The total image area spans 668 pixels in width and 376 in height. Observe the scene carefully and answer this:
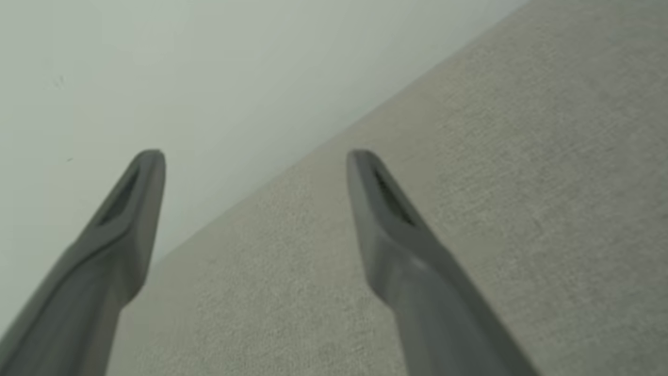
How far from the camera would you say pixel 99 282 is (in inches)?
2.80

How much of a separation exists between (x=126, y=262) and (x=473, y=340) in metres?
0.06

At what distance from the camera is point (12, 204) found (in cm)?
71.9

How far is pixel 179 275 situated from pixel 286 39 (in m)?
0.32

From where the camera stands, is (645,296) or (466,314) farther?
(645,296)

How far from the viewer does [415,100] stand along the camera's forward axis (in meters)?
0.41

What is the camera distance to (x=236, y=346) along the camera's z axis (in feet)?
1.12

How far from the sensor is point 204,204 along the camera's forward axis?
2.389 ft

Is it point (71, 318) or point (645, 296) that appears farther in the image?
point (645, 296)

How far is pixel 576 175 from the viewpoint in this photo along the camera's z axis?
10.15 inches

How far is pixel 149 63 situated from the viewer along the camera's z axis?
587mm

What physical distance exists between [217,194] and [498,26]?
1.551ft

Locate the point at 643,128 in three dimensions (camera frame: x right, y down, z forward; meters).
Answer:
(0.153, -0.030, 0.252)

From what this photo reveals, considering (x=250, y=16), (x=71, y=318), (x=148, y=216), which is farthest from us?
(x=250, y=16)

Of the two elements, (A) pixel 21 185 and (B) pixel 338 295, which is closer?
(B) pixel 338 295

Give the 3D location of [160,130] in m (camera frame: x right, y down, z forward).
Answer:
(-0.256, -0.084, 0.647)

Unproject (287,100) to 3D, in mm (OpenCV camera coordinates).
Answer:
(-64, -122, 629)

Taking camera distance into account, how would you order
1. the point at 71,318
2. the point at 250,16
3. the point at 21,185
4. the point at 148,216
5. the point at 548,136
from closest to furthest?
1. the point at 71,318
2. the point at 148,216
3. the point at 548,136
4. the point at 250,16
5. the point at 21,185

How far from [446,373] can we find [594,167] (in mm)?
219

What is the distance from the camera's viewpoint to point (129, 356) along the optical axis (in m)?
0.43

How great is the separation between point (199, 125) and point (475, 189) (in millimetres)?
458

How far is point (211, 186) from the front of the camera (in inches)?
27.90

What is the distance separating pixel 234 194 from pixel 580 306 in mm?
566
